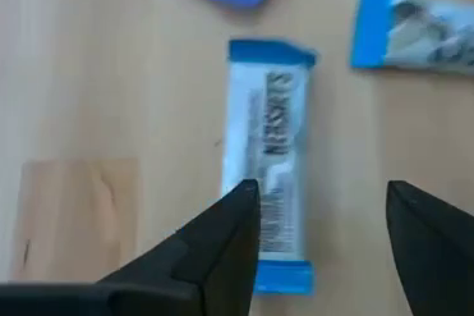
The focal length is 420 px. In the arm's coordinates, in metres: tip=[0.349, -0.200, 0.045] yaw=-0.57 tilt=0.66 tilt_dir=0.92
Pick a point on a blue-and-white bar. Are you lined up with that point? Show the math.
Blue-and-white bar: pixel (271, 166)
Where the gripper would land if lowered straight down: (309, 213)
Error right in the image ≈ -0.014 m
Error up in the image ≈ 0.015 m
Image right, in the arm's axes = (cos(yaw), sin(yaw)) = (cos(-0.57), sin(-0.57)) = (0.842, -0.540)
Image up, in the arm's axes = (-sin(yaw), cos(yaw)) = (0.540, 0.842)
Move = error right * image right + error up * image up = -0.014 * (0.842, -0.540) + 0.015 * (0.540, 0.842) = (-0.004, 0.020) m
Target = tip + move = (0.349, -0.200) + (-0.004, 0.020) = (0.345, -0.180) m
Length of the move = sqrt((-0.004)^2 + 0.020^2) = 0.02040 m
Lined up (within 0.02 m)? 0.02040 >= 0.02, so no
